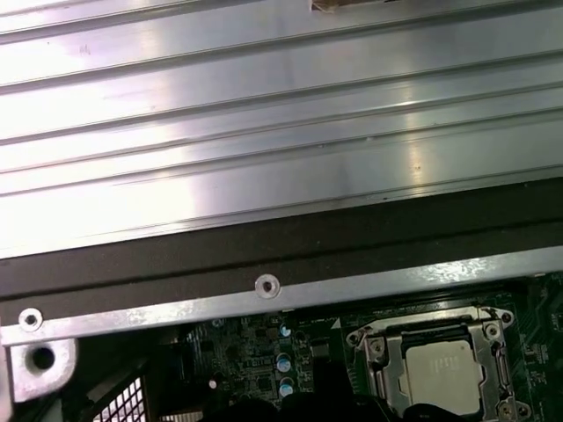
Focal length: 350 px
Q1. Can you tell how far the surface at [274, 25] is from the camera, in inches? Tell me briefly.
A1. Approximately 9.8 inches.

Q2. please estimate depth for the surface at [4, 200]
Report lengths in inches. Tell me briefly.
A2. Maybe 10.3 inches.

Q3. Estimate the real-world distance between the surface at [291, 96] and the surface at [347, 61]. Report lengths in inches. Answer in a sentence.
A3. I'd say 1.8 inches.

